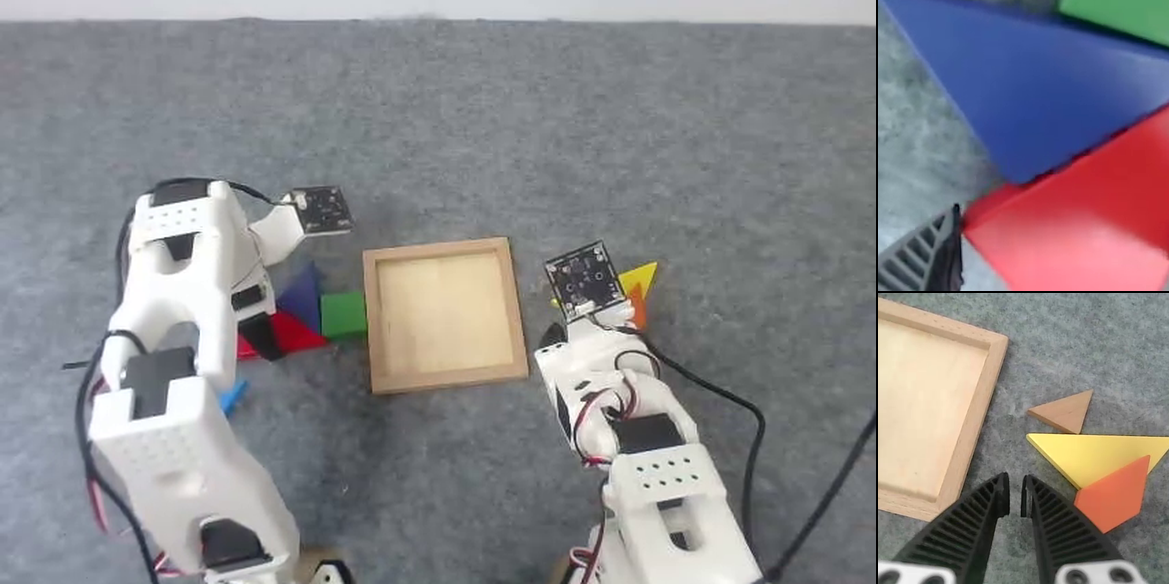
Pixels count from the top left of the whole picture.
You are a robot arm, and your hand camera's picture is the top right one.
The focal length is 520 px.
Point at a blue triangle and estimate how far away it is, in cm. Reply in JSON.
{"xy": [1041, 92], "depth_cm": 10.0}
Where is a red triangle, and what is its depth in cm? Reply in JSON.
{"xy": [1110, 261], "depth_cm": 11.7}
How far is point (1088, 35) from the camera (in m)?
0.10
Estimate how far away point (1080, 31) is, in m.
0.10
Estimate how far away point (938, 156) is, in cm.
11.8
